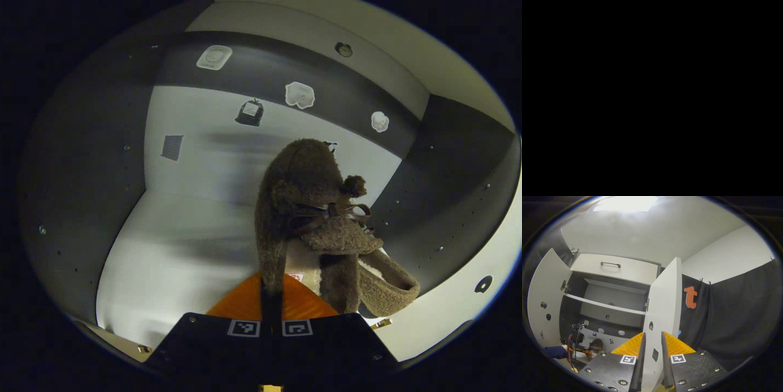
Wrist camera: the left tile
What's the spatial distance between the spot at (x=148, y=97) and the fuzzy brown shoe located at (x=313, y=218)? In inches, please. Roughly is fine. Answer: 10 in
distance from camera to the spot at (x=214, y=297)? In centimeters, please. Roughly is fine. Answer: 15 cm
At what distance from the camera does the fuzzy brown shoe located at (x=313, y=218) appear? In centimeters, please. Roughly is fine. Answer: 12 cm
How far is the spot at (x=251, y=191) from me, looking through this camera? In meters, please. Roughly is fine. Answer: 0.29 m
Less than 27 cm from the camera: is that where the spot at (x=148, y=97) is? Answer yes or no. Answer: Yes
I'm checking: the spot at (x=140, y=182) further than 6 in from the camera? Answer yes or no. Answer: Yes
